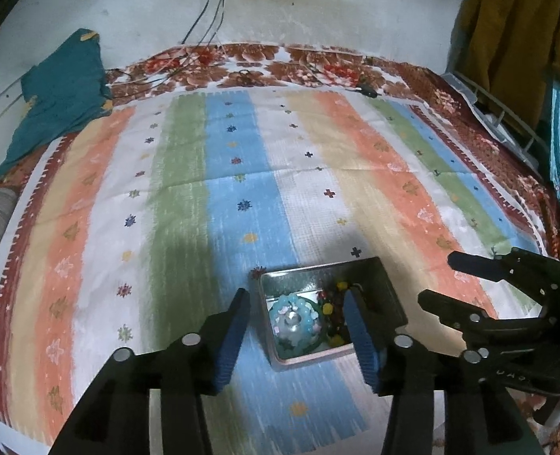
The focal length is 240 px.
From the viewpoint of this photo, the spot at (404, 278) is 316 millimetres away.
The estimated depth of the spot at (273, 230) from the camera is 352 millimetres.
Comparing the spot at (230, 293) and the spot at (374, 210), the more distant object is the spot at (374, 210).
In this image, the spot at (229, 171) is behind the spot at (269, 324) by roughly 207 millimetres.
The spot at (282, 232) lies at roughly 351 millimetres from the camera.
The estimated distance from the spot at (282, 232) to the spot at (404, 278) is 193 millimetres.
From the spot at (229, 171) to the spot at (374, 210) it is 262 millimetres.
The spot at (230, 293) and the spot at (269, 324) are 89 millimetres apart.
